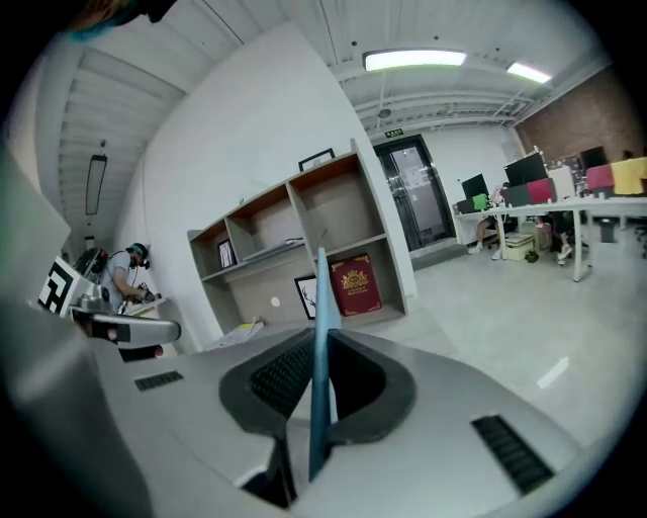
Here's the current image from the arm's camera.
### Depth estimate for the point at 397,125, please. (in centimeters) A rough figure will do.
Roughly 228cm.

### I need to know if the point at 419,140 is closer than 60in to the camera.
Nope

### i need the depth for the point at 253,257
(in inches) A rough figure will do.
The depth is 21in.

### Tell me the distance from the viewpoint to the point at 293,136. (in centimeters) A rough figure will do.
It's 57cm away.

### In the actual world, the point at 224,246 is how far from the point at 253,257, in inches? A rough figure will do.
It's about 13in.

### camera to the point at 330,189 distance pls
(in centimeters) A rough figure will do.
Approximately 58cm.

